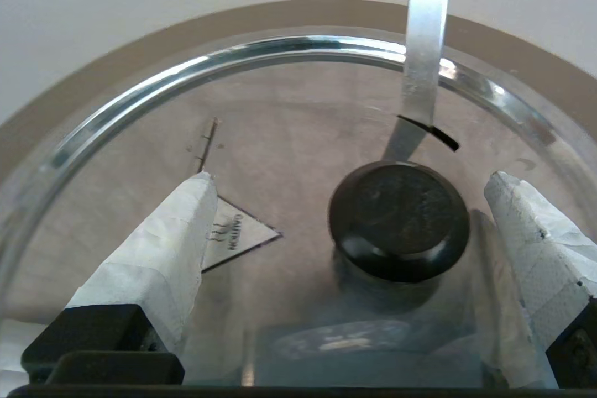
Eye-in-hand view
Query: Using the camera axes x right, y down, z forward, what are the x, y, z coordinates of the stainless lid in inches?
Result: (-0.4, -0.6, 6.0)
Query: Write the position of the black knob relative to the camera as x, y, z, in inches, using the axes x right, y down, z forward.
Result: (0.9, 0.2, 4.3)
